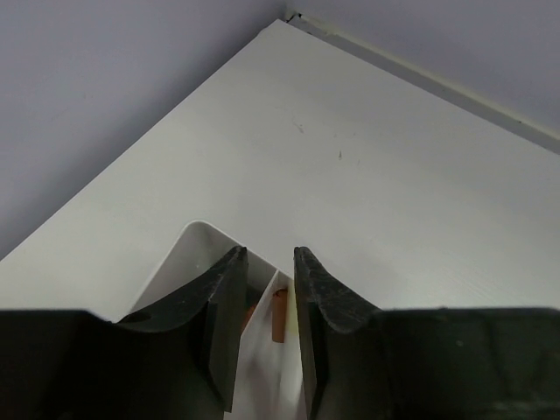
Q1. In this image, how far are the gripper's fingertips from the orange marker at (280,316)? Roughly is fine. Spell it out.
A1. six centimetres

